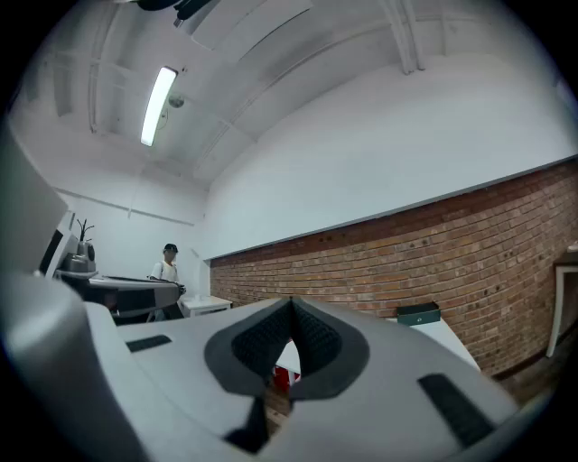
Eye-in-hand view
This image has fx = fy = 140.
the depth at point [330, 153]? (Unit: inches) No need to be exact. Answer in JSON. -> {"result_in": 42}
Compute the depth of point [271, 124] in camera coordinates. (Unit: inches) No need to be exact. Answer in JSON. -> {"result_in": 69}
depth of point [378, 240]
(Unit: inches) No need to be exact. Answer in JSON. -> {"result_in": 33}
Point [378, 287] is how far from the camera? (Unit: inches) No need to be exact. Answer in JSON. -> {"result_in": 31}
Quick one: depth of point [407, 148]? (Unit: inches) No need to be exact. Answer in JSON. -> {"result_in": 27}
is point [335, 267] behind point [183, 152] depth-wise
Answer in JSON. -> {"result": false}
